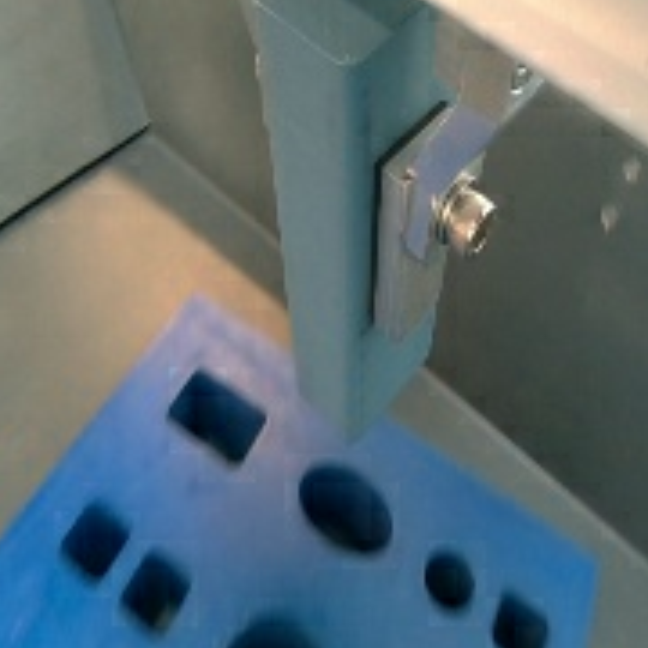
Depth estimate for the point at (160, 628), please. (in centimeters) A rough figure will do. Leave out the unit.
26
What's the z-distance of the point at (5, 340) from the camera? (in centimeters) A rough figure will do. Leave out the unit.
34
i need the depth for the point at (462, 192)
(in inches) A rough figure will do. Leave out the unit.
5
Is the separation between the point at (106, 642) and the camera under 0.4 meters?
Yes
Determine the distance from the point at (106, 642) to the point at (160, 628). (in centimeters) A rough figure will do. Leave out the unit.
5
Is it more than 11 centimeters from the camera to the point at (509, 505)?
Yes
